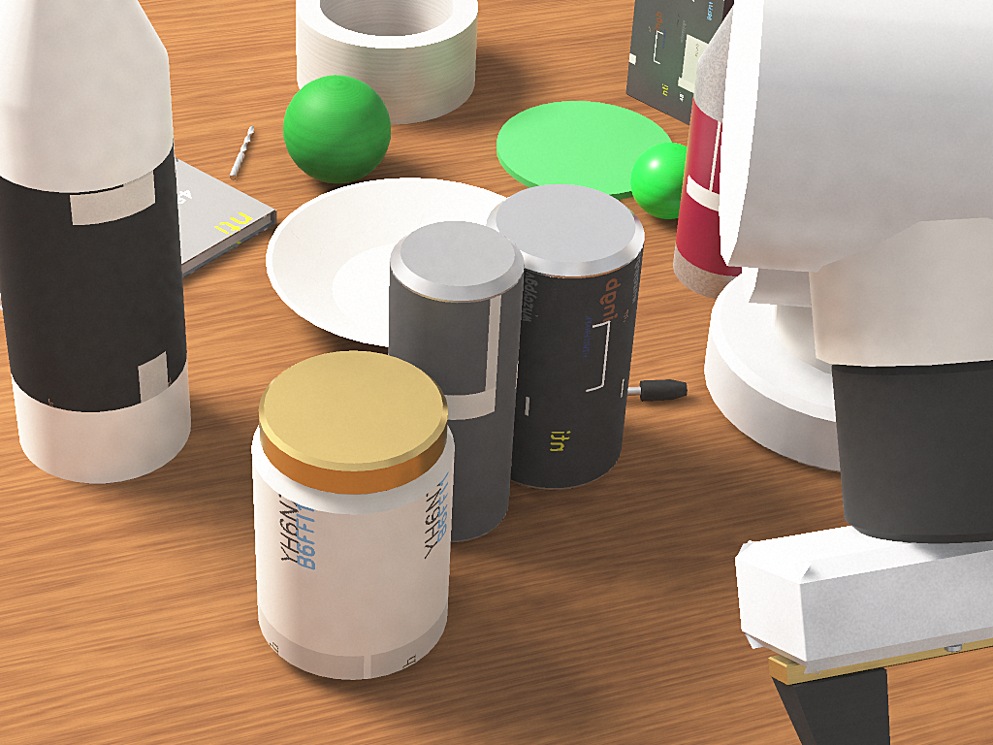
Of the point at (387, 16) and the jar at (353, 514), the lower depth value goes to the jar at (353, 514).
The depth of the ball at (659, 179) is 1029 mm.
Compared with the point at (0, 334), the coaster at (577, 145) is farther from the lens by 150 mm.
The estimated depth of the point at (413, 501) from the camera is 733 mm.
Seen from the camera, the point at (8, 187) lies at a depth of 786 mm.
